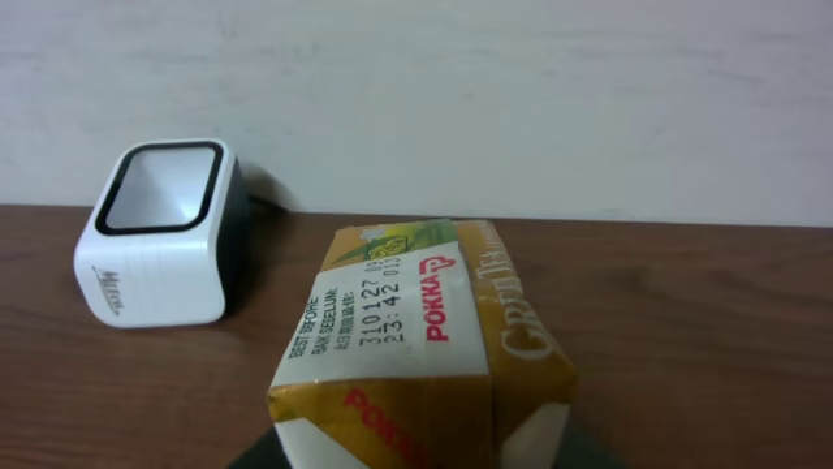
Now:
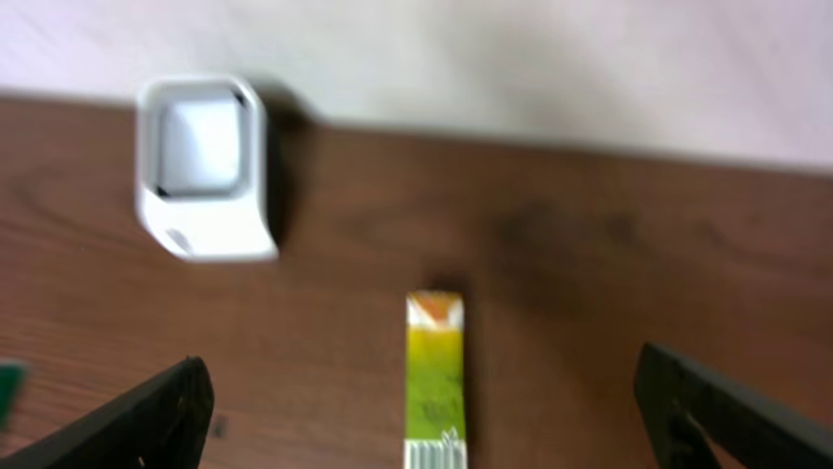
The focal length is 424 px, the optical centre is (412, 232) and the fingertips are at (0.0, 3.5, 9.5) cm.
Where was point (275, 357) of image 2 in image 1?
[194, 433]
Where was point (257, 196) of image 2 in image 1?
[211, 230]
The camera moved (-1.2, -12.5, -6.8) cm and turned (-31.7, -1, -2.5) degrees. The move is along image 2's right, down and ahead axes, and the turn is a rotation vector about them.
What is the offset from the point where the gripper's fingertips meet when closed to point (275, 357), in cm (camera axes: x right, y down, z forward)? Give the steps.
Same point in image 1: (194, 433)
Lens distortion: small
Corrected for the turn = (194, 433) rotated by (31.7, 1, 2.5) degrees = (219, 176)
Disparity in y = 176 - 357 = -181 px
Pixels from centre = 176 - 232 = -56 px
Depth = (focal length * move down - pixels from centre * move ahead) / disparity = (424 * (-12.5) - (-56) * (-6.8)) / (-181) = (-5300 - 380.8) / (-181) = -5680.8 / (-181) = 31.4 cm
Right of the camera = (x - centre x) * depth / focal length = (275 - 412) * 31.4 / 424 = -10.1 cm
Down from the camera = (y - centre y) * depth / focal length = (357 - 232) * 31.4 / 424 = 9.3 cm
Offset = (right, down, depth) - fingertips = (-10.1, 9.3, 31.4) - (0.0, 3.5, 9.5) = (-10.1, 5.8, 21.9) cm
Would the fingertips close on that exact spot? no
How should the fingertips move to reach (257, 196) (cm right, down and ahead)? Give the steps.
Same point in image 1: (211, 230)
Lens distortion: small
Corrected for the turn = (211, 230) rotated by (31.7, 1, 2.5) degrees = (190, -43)
Disparity in y = -43 - 196 = -239 px
Pixels from centre = -43 - 232 = -275 px
Depth = (focal length * move down - pixels from centre * move ahead) / disparity = (424 * (-12.5) - (-275) * (-6.8)) / (-239) = (-5300 - 1870) / (-239) = -7170 / (-239) = 30.0 cm
Right of the camera = (x - centre x) * depth / focal length = (257 - 412) * 30.0 / 424 = -11.0 cm
Down from the camera = (y - centre y) * depth / focal length = (196 - 232) * 30.0 / 424 = -2.5 cm
Offset = (right, down, depth) - fingertips = (-11.0, -2.5, 30.0) - (0.0, 3.5, 9.5) = (-11.0, -6.0, 20.5) cm
Would the fingertips close on that exact spot? no
